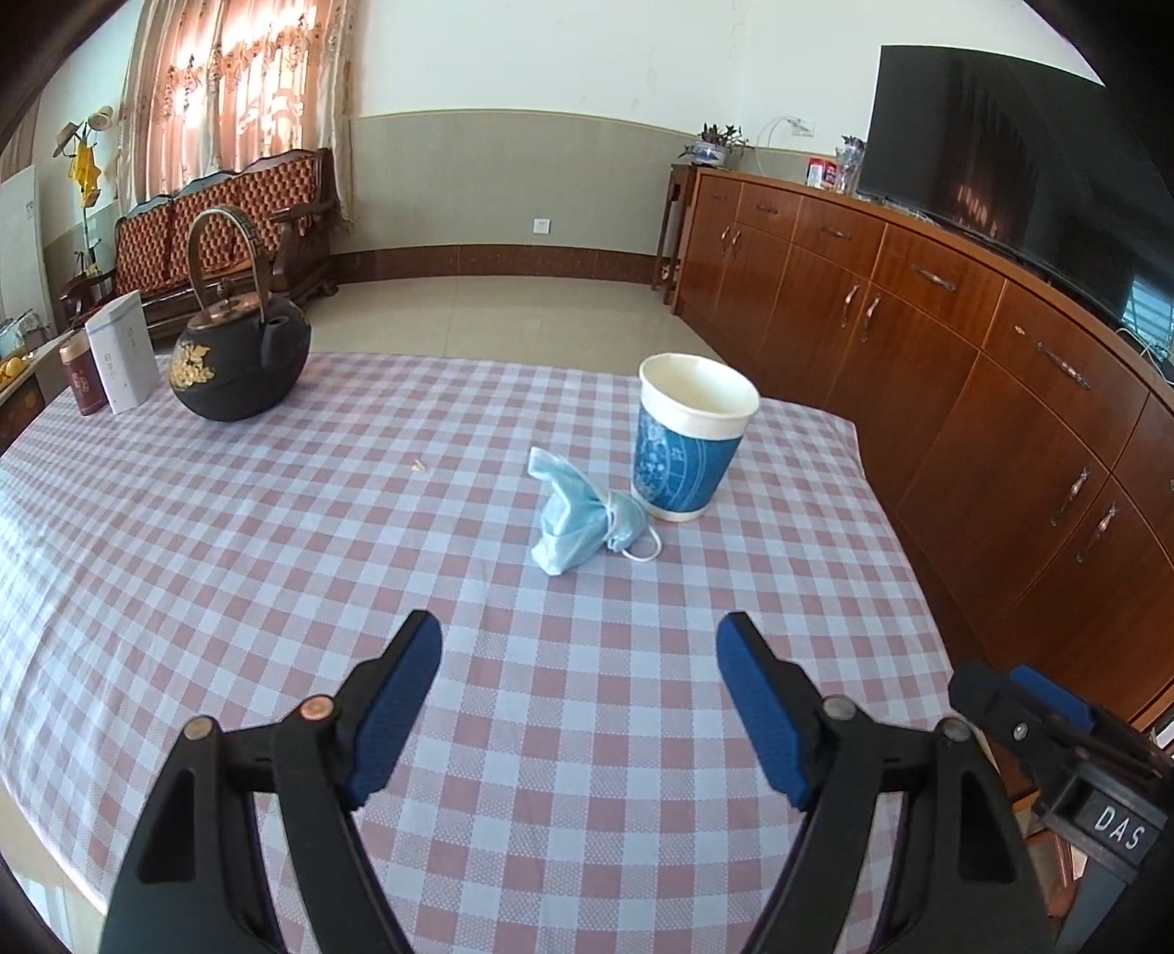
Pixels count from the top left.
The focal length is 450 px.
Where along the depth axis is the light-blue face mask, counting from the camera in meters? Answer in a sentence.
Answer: That's 0.217 m.
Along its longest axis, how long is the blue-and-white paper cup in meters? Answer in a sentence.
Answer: It's 0.101 m long.
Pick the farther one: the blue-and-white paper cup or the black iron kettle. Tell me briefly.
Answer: The black iron kettle, by depth.
